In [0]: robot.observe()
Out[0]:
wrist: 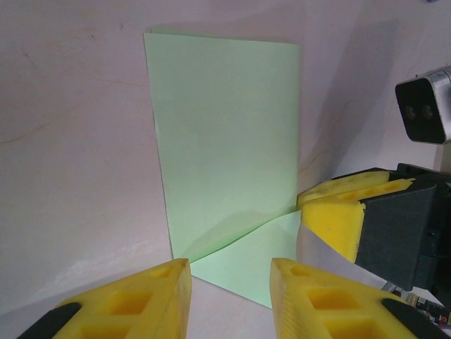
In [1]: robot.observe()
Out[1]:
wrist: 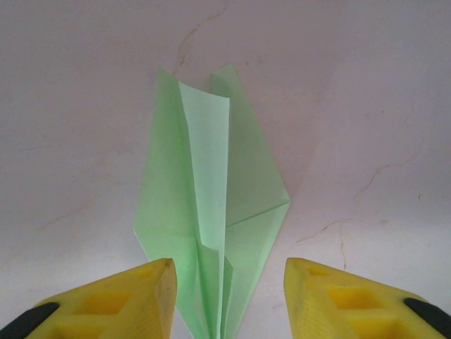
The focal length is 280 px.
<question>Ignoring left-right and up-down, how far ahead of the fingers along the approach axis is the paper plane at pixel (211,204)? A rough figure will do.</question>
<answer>4 inches</answer>
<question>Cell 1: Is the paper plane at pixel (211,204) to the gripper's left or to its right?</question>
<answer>Left</answer>
